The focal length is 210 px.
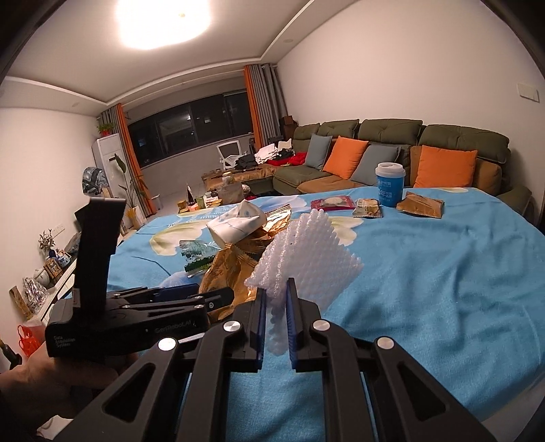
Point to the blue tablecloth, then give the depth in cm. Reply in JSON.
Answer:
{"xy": [442, 289], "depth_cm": 16.1}

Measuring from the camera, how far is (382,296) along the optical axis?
186mm

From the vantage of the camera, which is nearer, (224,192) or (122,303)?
(122,303)

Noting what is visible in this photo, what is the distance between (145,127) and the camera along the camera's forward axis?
3731 millimetres

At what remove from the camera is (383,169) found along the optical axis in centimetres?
34.1

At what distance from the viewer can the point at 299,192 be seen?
2.005 m

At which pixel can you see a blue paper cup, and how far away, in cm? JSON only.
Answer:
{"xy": [389, 185], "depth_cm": 34.3}

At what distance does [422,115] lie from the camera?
1.244 meters

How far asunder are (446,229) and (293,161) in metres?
2.697

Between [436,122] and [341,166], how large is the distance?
1049mm

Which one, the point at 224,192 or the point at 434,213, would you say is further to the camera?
the point at 224,192

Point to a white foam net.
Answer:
[306, 262]

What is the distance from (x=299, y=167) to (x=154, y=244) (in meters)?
2.351

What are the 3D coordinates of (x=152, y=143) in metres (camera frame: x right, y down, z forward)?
(-2.863, -2.180, 3.956)

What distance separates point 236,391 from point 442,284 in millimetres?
224

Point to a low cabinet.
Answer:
[60,287]

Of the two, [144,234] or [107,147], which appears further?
[107,147]

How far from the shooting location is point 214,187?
2.384m

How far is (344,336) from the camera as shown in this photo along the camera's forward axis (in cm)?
6.6

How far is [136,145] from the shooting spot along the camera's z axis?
12.508 feet

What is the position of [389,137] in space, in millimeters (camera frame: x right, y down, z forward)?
(1016, -871, 1490)
